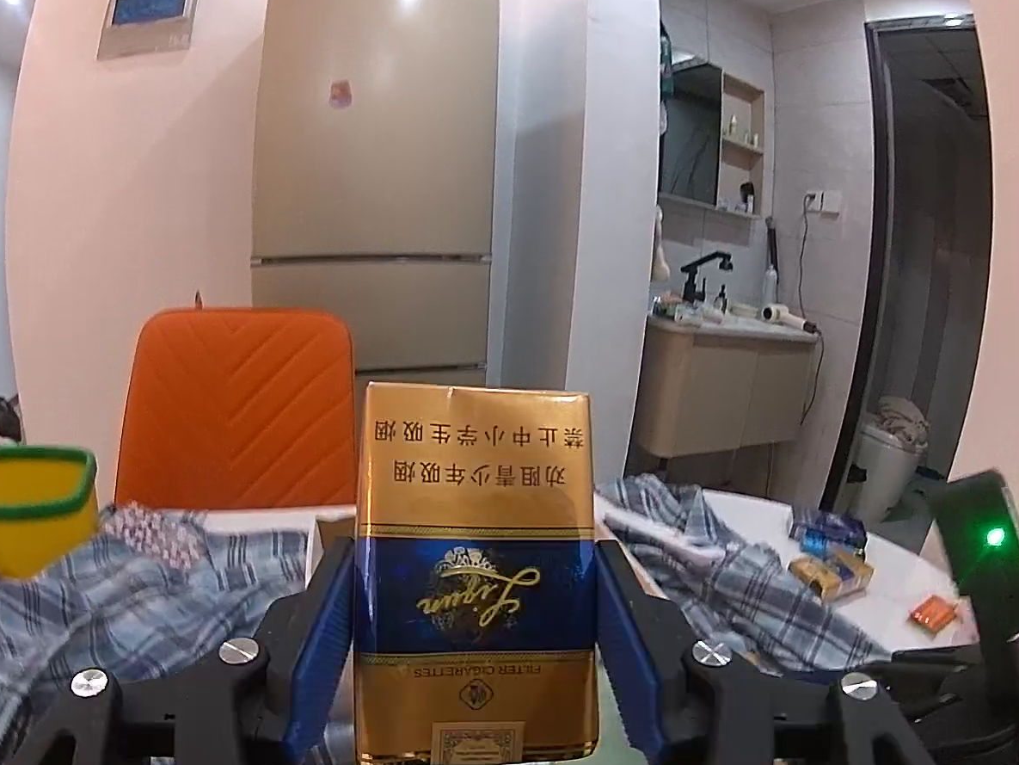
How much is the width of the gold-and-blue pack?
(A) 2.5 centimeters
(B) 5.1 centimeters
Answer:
B
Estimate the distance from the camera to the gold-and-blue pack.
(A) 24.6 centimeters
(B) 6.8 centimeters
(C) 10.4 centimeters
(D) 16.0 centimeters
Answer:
C
